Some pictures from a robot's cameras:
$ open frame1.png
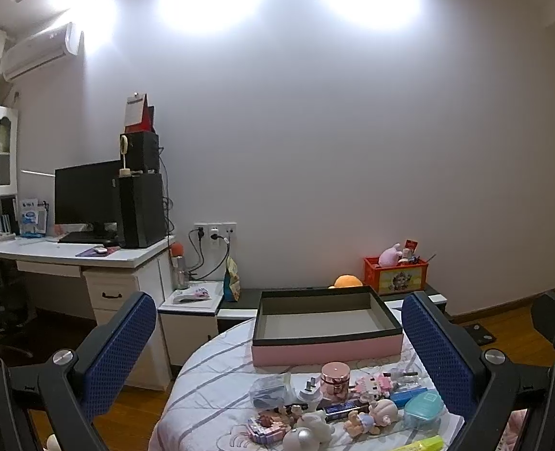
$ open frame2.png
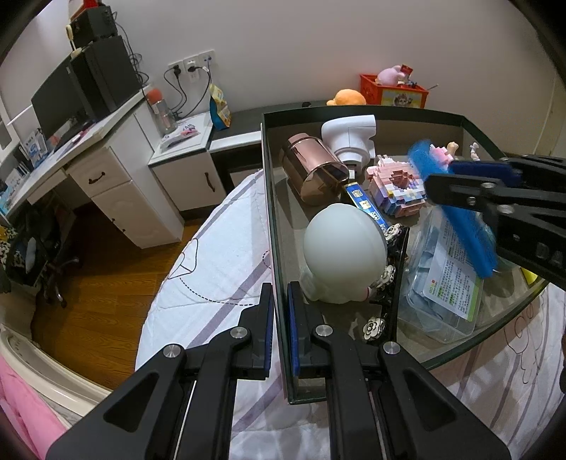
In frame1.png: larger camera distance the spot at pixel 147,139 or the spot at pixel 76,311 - The spot at pixel 76,311
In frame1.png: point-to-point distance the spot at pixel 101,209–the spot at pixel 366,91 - 1.7 m
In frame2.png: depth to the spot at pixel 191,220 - 1.2 m
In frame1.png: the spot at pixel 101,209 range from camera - 1.5 m
